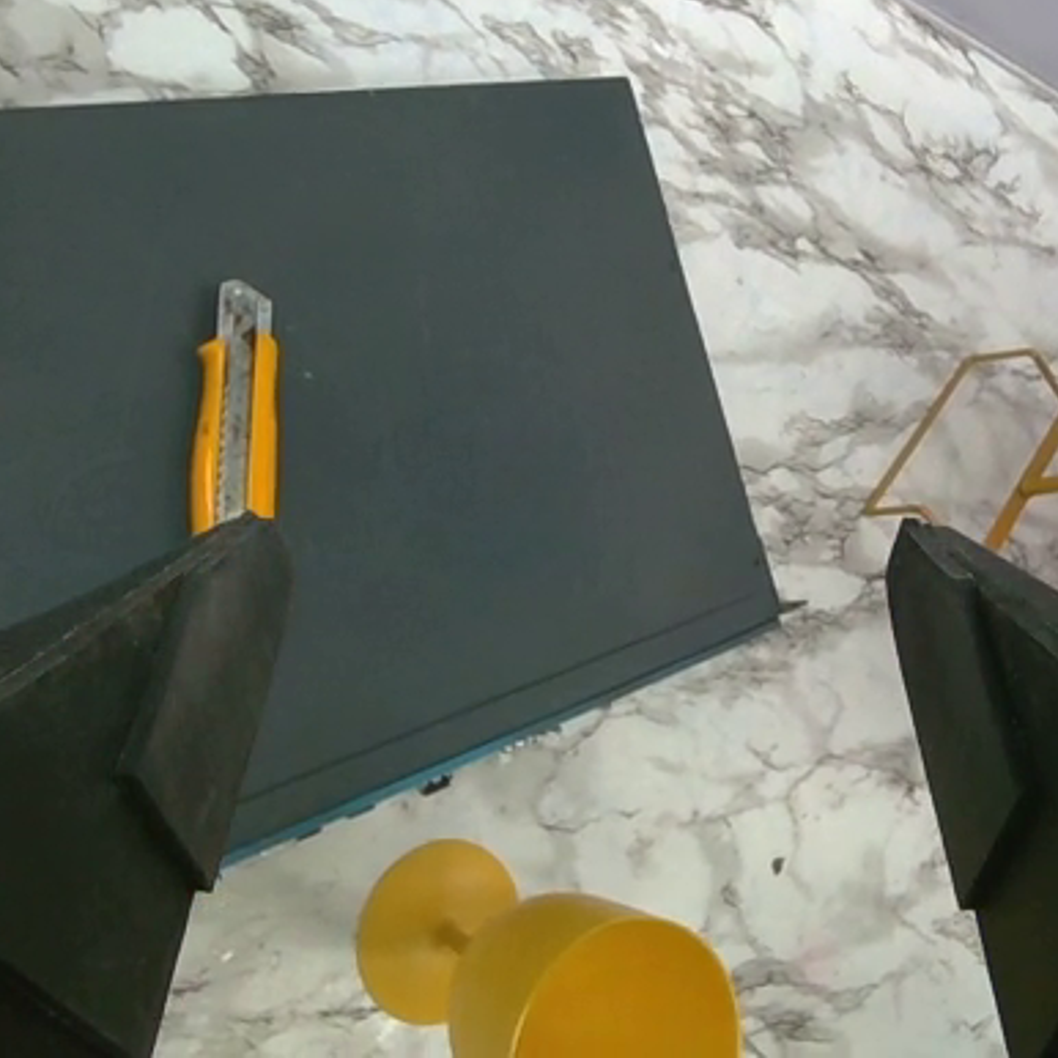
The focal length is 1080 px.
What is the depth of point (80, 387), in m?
0.39
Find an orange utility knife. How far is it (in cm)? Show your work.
Location: (237, 407)
Edge pixels: (202, 406), (276, 409)
Apparent span = √((276 - 202)² + (409 - 406)²) = 74 px
Real span ≈ 2.7 cm
Distance = focal length · real span / apparent span = 1080 · 2.7 / 74 = 39.4 cm
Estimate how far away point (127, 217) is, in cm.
40.8
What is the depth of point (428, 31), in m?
0.54
